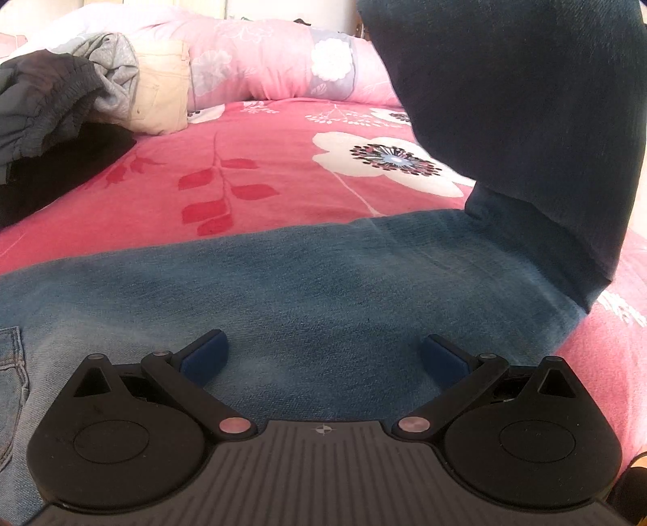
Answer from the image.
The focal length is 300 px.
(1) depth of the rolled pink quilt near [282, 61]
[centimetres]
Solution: 58.8 cm or so.
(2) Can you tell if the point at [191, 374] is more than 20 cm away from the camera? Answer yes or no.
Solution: No.
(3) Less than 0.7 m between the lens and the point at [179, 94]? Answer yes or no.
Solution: Yes.
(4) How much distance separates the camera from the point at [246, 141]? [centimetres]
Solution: 44.5 cm or so.
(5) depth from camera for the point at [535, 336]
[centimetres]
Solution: Approximately 14.7 cm.
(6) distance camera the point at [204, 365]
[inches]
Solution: I'd estimate 4.5 in.
